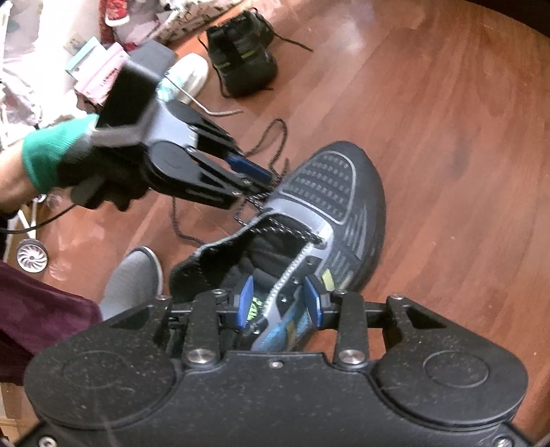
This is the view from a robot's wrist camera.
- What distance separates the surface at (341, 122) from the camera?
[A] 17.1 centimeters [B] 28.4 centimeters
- [B]
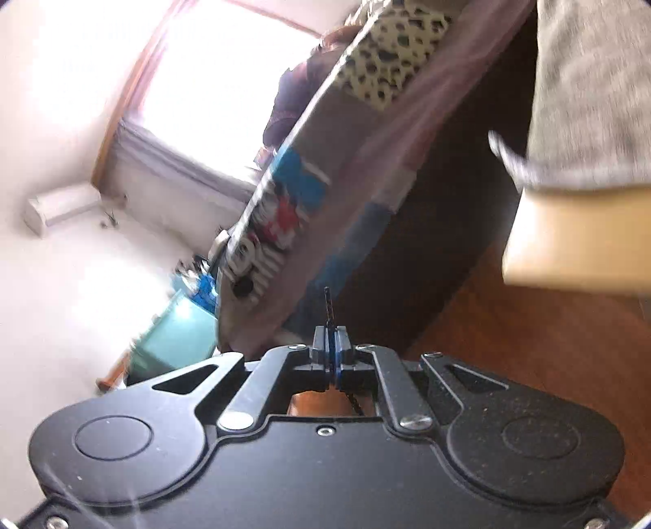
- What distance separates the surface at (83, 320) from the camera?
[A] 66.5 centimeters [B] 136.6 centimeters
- [B]
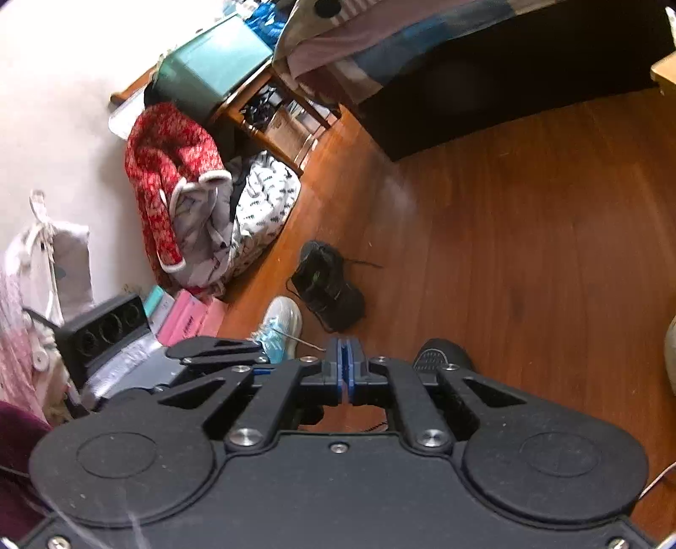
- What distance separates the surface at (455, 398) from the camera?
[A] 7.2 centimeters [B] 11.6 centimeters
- [A]
